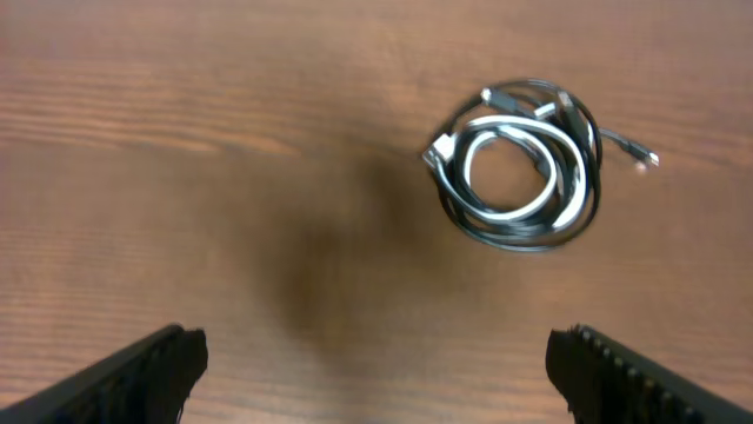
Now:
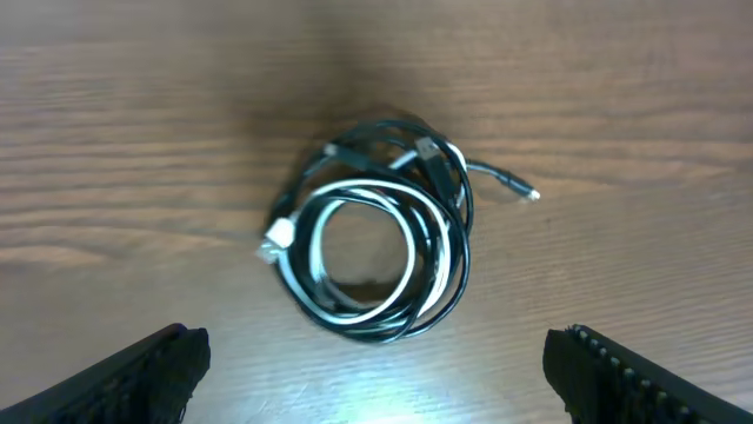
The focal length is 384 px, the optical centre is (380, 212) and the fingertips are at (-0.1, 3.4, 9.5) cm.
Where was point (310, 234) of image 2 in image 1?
[464, 156]
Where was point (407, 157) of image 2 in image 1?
[547, 108]
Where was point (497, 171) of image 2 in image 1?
[618, 136]
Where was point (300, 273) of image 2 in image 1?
[455, 179]
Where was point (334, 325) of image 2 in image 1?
[481, 220]
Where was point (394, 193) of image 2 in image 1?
[539, 132]
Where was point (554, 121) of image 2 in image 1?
[667, 110]
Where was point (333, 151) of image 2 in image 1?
[489, 93]
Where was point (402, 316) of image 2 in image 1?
[539, 222]
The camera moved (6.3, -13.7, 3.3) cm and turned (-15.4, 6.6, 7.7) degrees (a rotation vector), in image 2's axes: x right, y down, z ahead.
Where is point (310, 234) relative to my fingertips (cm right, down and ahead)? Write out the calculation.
Match in image 1: (464, 156)
Lens distortion: small
Without the rotation = (464, 156) rotated by (15.4, -6.6, -7.7) degrees = (407, 37)
Parallax in y = 37 - 234 = -197 px
Pixels from centre = 37 - 212 = -175 px
Depth = (focal length * move down - pixels from centre * move ahead) / parallax = (384 * (-13.7) - (-175) * 3.3) / (-197) = (-5260.8 - (-577.5)) / (-197) = -4683.3 / (-197) = 23.8 cm
Right of the camera = (x - centre x) * depth / focal length = (310 - 380) * 23.8 / 384 = -4.3 cm
Down from the camera = (y - centre y) * depth / focal length = (234 - 212) * 23.8 / 384 = 1.4 cm
Offset = (right, down, depth) - fingertips = (-4.3, 1.4, 23.8) - (-0.1, 3.4, 9.5) = (-4.2, -2.0, 14.3) cm
Between the fingers? no
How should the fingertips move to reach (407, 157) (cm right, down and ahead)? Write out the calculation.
Match in image 1: (547, 108)
Lens distortion: small
Without the rotation = (547, 108) rotated by (15.4, -6.6, -7.7) degrees = (490, -28)
Parallax in y = -28 - 157 = -185 px
Pixels from centre = -28 - 212 = -240 px
Depth = (focal length * move down - pixels from centre * move ahead) / parallax = (384 * (-13.7) - (-240) * 3.3) / (-185) = (-5260.8 - (-792)) / (-185) = -4468.8 / (-185) = 24.2 cm
Right of the camera = (x - centre x) * depth / focal length = (407 - 380) * 24.2 / 384 = 1.7 cm
Down from the camera = (y - centre y) * depth / focal length = (157 - 212) * 24.2 / 384 = -3.5 cm
Offset = (right, down, depth) - fingertips = (1.7, -3.5, 24.2) - (-0.1, 3.4, 9.5) = (1.8, -6.9, 14.7) cm
Between the fingers? no
